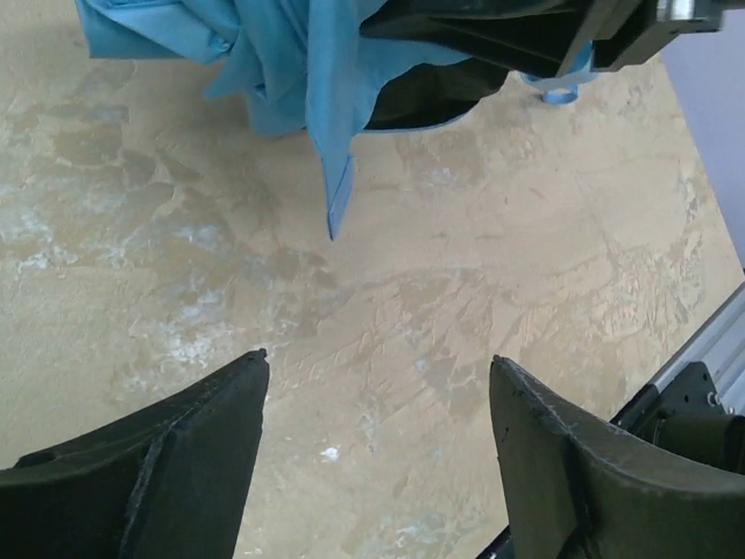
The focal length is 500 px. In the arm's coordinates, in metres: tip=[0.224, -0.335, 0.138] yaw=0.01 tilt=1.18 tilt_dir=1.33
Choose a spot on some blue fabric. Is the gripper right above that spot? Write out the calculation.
Blue fabric: pixel (310, 70)
Going straight down, the gripper lands at: (256, 387)
Offset right in the image ≈ -0.029 m, ignoring height (the point only appears right of the landing spot because of the viewpoint)
Offset up in the image ≈ 0.086 m
Image right, in the arm's axes = (cos(yaw), sin(yaw)) = (cos(0.01), sin(0.01)) = (1.000, 0.010)
Image up, in the arm's axes = (-sin(yaw), cos(yaw)) = (-0.010, 1.000)
Move = offset right × image right + offset up × image up = -0.029 × (1.000, 0.010) + 0.086 × (-0.010, 1.000) = (-0.030, 0.086) m
Goal = tip + move = (0.224, -0.335) + (-0.030, 0.086) = (0.194, -0.249) m
Length of the move = √((-0.030)² + 0.086²) = 0.091 m
Lined up (within 0.02 m)? 0.091 ≥ 0.02, so no
